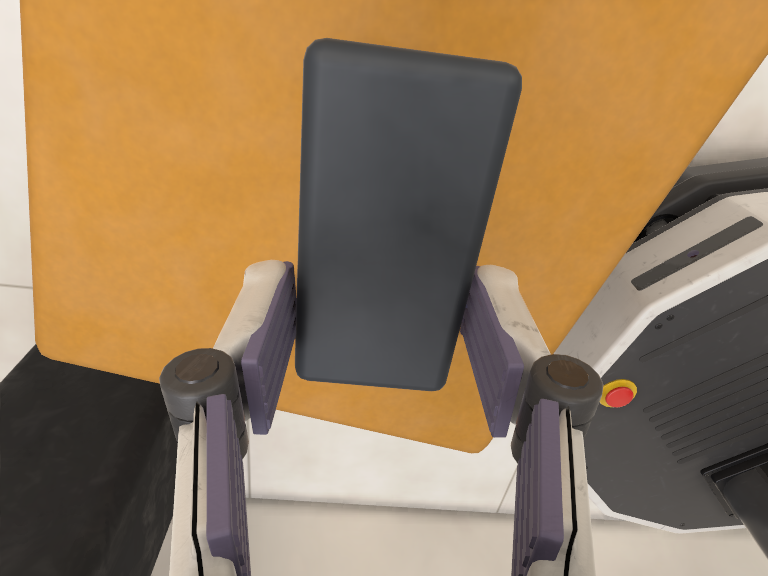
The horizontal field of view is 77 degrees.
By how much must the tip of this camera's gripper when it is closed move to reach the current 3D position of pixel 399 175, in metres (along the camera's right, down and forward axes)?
(0.005, -0.037, -0.020)

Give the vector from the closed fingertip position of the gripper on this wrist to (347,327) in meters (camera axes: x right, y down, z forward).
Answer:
(-0.010, 0.002, 0.005)

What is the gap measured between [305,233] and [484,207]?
4.6 centimetres

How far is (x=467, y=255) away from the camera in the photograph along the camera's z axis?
0.128 metres

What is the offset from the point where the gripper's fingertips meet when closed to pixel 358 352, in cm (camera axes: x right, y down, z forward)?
(-0.7, 1.0, 1.0)

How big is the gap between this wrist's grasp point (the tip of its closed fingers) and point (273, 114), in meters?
0.162

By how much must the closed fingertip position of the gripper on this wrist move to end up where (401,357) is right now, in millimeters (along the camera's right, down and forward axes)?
(6, 12, 11)

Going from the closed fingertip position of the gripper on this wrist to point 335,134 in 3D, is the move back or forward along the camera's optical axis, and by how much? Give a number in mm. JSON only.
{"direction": "back", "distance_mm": 25}

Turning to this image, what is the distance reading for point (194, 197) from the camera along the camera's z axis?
10.79 inches

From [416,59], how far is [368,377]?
3.62 inches

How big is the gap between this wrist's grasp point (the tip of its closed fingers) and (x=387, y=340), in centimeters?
1.0

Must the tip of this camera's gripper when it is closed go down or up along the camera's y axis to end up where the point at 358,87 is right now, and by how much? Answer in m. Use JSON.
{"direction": "up", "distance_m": 0.054}

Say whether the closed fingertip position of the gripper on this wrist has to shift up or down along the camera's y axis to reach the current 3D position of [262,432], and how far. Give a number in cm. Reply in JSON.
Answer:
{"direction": "down", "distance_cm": 2.5}

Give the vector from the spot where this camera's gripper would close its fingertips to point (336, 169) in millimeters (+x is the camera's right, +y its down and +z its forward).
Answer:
(-11, -38, -21)

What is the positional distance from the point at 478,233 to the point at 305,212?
0.045m

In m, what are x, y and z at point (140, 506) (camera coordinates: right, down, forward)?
(-0.279, 0.250, 0.549)

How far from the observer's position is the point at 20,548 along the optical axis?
43.9cm

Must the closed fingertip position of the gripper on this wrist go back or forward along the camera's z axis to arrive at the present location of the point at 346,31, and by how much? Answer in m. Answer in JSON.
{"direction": "forward", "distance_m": 0.094}

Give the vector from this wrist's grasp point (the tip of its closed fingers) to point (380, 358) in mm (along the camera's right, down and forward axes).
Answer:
(0, 12, 11)

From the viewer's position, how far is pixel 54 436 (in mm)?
540
